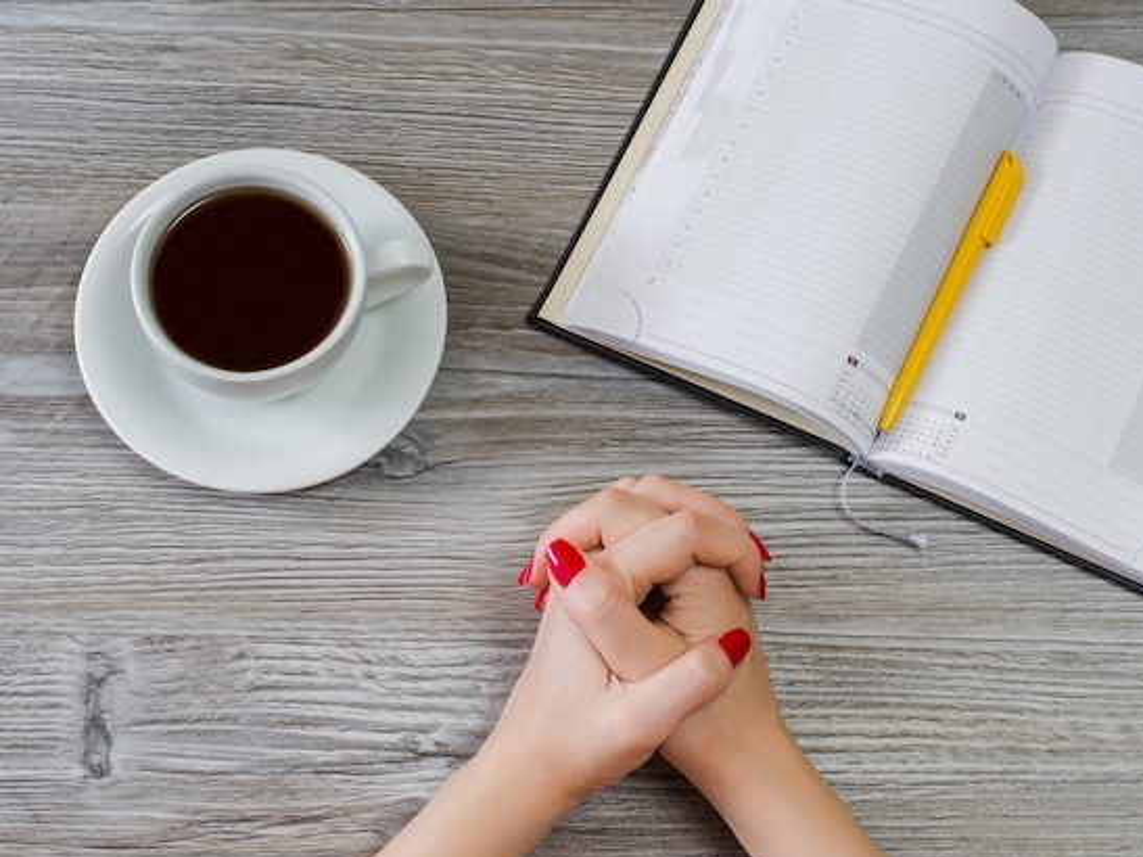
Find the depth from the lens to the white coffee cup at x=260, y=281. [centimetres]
Maybe 81.0 centimetres.
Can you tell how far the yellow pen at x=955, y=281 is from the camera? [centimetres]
Its depth is about 88.0 centimetres.
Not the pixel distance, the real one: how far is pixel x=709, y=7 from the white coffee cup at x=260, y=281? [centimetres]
roughly 25.9 centimetres
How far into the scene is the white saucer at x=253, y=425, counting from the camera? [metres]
0.821 metres, roughly.
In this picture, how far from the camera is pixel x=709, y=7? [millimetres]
Close to 916 millimetres.
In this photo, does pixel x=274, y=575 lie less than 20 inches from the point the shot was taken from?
nope
